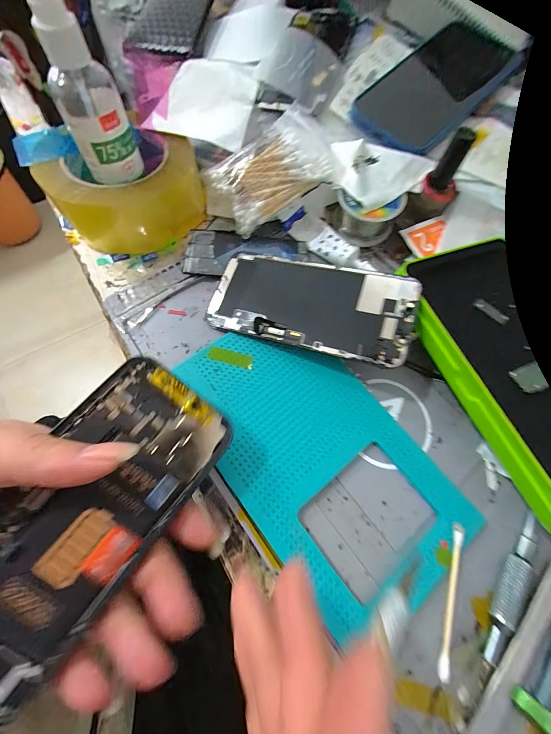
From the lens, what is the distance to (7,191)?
3.522 feet

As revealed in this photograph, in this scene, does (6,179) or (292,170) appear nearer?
(292,170)

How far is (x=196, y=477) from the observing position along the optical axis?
0.15 meters

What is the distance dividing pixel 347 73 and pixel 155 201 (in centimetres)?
22.9

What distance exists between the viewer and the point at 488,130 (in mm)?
256

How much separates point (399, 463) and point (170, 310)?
0.20 metres

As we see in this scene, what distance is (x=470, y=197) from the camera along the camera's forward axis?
0.799 feet

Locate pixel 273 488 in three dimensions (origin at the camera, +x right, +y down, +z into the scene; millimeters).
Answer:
(-1, 73, 171)

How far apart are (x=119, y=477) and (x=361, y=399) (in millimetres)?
151

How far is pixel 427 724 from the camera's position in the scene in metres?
0.14

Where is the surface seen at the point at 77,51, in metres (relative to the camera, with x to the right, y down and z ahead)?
(-0.114, -0.181, 0.163)

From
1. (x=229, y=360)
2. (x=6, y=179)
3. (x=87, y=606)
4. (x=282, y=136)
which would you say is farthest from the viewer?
(x=6, y=179)

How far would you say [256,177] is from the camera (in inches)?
8.90

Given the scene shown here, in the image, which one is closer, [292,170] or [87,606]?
[87,606]

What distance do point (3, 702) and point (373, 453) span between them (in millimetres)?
201

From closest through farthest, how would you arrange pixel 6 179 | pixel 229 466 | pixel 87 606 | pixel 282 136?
pixel 87 606
pixel 229 466
pixel 282 136
pixel 6 179

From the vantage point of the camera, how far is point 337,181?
0.23 meters

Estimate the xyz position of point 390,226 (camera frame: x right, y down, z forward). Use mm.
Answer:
(103, -126, 255)

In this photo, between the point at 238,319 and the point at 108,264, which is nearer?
the point at 238,319

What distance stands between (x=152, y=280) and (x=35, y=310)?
1.36 meters

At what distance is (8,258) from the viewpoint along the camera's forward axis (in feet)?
3.94

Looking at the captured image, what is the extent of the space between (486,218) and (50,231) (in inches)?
62.52

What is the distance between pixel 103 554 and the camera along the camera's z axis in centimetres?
13.0
